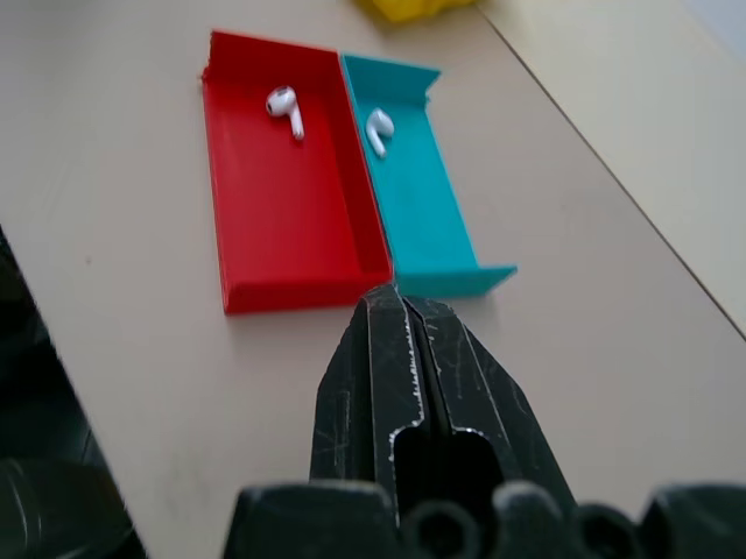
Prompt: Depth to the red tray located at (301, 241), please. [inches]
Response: It's 9.4 in away.

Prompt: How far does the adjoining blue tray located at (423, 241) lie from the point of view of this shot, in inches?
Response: Somewhere near 10.6 in.

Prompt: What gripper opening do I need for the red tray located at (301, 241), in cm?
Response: Just about 8.0 cm.

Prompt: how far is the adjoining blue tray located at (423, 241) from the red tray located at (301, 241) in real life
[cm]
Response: I get 7.3 cm.

